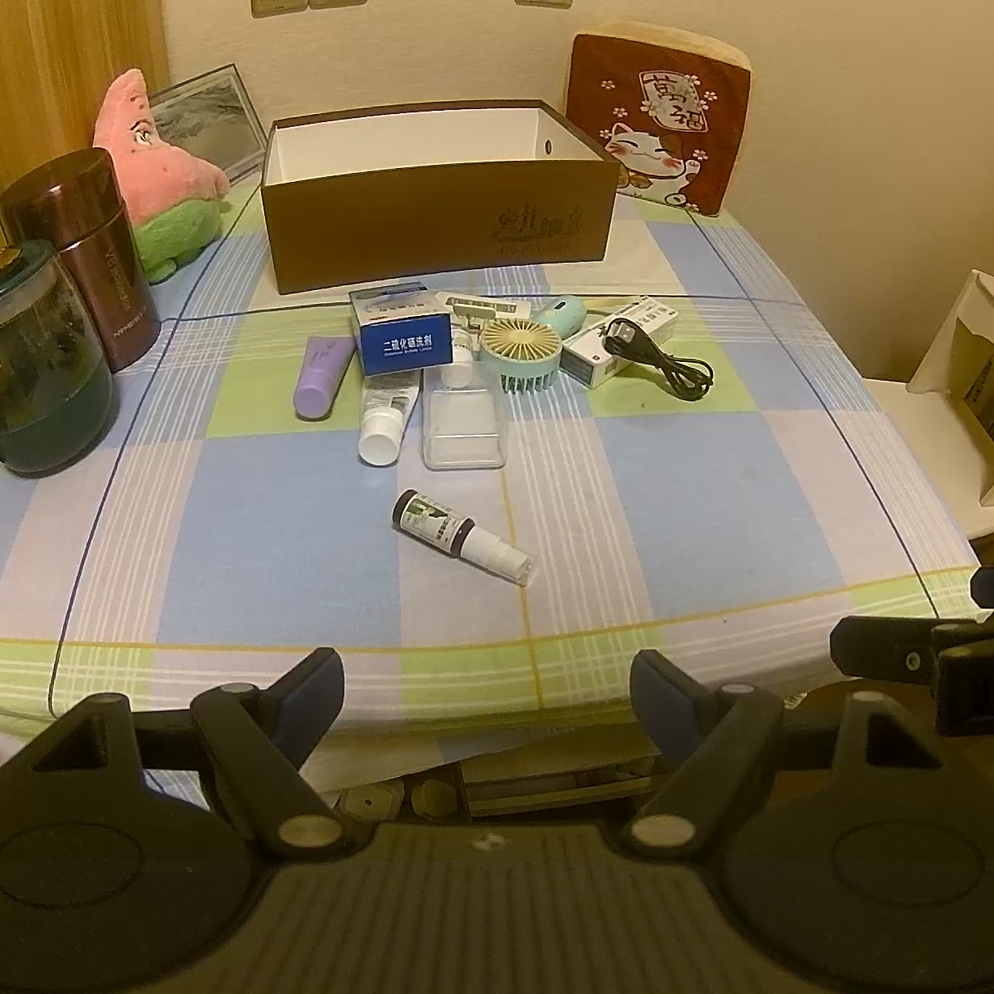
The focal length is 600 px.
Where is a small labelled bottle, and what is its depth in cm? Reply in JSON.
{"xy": [415, 515], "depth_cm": 35.3}
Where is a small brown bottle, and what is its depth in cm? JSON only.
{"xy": [65, 202], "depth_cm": 34.0}
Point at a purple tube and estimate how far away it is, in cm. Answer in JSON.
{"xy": [326, 363], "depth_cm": 43.9}
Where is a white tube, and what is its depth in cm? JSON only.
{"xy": [389, 395], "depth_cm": 42.8}
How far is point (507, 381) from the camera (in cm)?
45.1
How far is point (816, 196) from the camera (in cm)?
91.3
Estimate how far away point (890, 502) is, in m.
0.406
